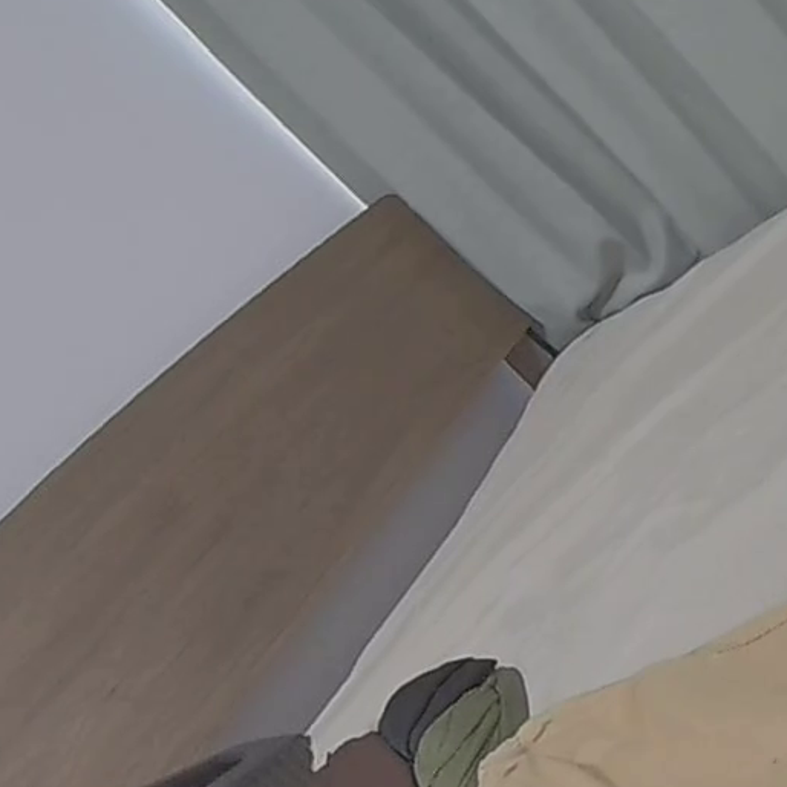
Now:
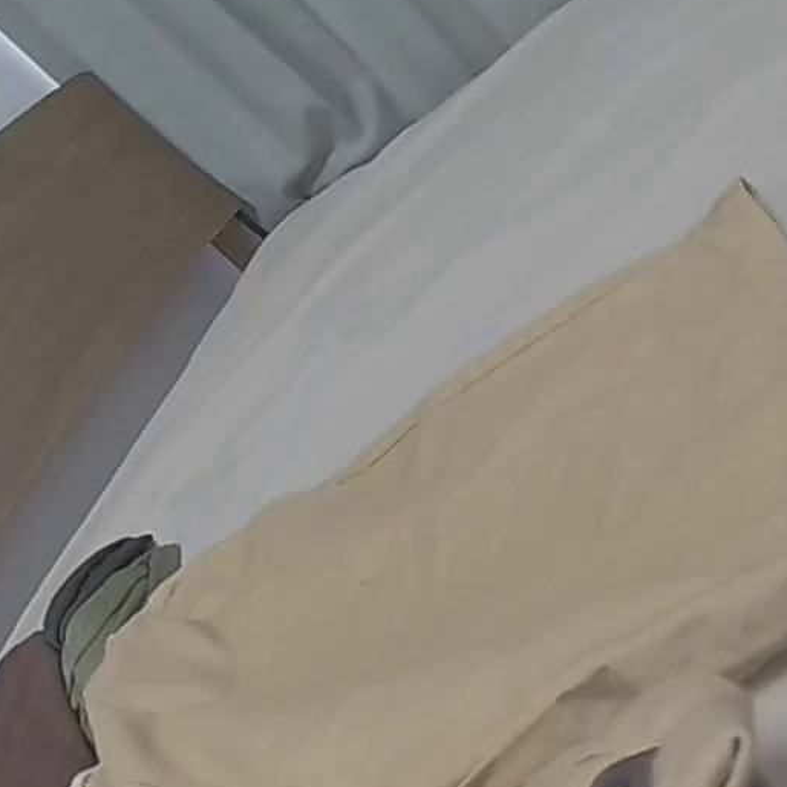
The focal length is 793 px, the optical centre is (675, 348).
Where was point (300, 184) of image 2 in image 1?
[591, 309]
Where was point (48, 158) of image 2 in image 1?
[359, 274]
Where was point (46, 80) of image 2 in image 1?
[356, 201]
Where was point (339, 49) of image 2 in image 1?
[633, 187]
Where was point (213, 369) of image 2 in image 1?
[522, 490]
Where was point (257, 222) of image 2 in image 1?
[548, 342]
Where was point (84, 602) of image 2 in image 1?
[436, 718]
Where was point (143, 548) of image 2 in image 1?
[488, 671]
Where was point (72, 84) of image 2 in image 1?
[380, 206]
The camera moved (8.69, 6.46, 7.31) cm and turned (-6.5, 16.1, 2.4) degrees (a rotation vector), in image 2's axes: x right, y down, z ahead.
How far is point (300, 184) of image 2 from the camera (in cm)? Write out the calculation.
Same point in image 1: (591, 309)
Lens distortion: too large to triangulate
Depth ≈ 130.6 cm
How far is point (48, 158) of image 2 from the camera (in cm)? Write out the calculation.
Same point in image 1: (359, 274)
Lens distortion: too large to triangulate
Depth ≈ 107.8 cm
